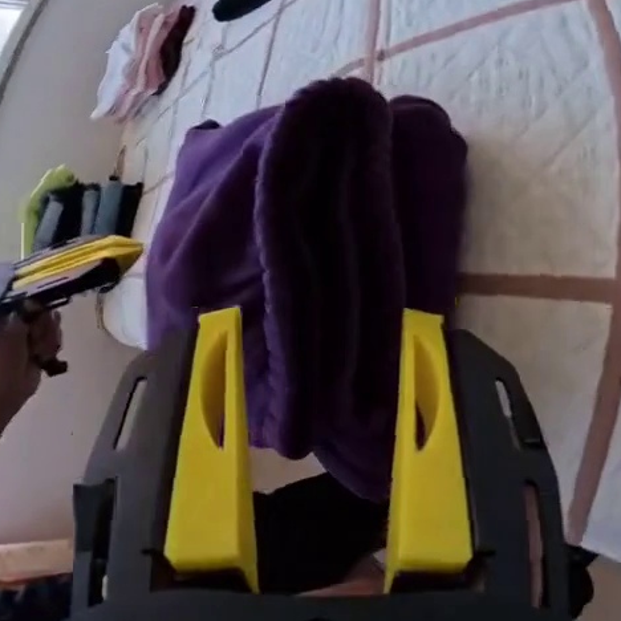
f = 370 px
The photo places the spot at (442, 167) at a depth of 177 mm.
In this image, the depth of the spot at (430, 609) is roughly 41 mm.
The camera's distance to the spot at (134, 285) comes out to 778 mm.
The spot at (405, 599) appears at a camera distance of 43 mm.
